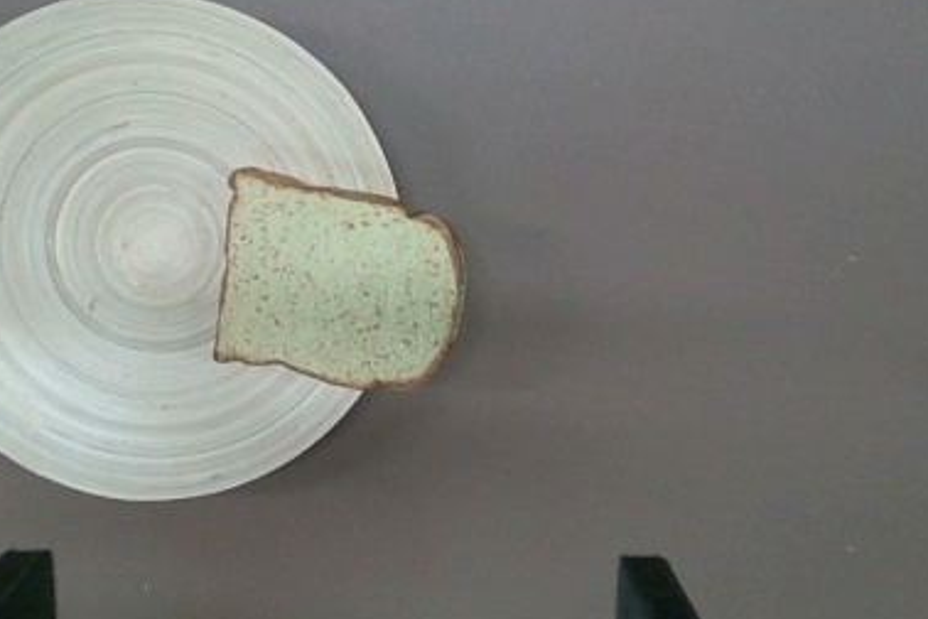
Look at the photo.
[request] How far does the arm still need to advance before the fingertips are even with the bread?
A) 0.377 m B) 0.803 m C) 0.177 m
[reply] A)
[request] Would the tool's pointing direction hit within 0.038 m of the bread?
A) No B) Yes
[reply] B)
